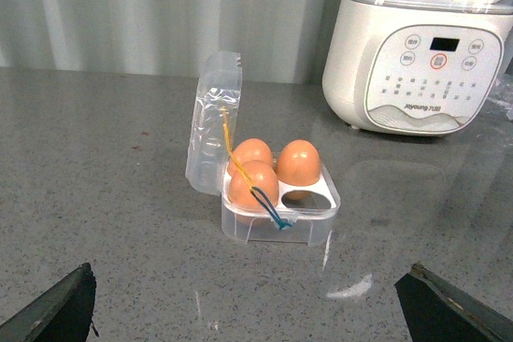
Estimate the distance from the camera to the egg at pixel (252, 149).
Answer:
340 mm.
Can you confirm the jaws are lined up with the egg at pixel (252, 149) to within 30 mm? Answer yes or no.
Answer:
No.
